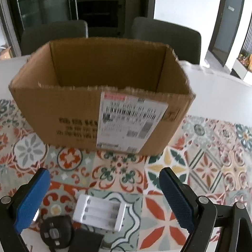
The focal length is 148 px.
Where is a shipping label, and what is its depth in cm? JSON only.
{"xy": [131, 119], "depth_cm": 18.1}
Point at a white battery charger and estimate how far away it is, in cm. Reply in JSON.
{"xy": [100, 212], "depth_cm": 20.5}
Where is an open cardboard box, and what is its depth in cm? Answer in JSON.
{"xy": [102, 107], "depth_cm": 17.0}
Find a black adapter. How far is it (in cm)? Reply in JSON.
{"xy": [85, 246], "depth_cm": 15.5}
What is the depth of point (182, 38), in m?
0.549
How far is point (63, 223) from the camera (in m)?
0.179
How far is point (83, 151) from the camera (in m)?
0.278
